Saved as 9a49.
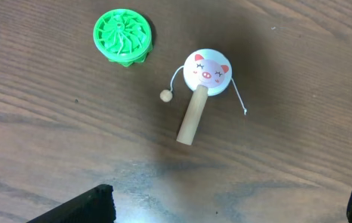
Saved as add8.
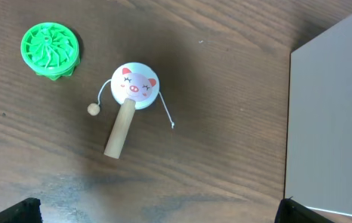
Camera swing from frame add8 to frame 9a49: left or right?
left
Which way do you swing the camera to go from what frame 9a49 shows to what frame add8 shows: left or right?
right
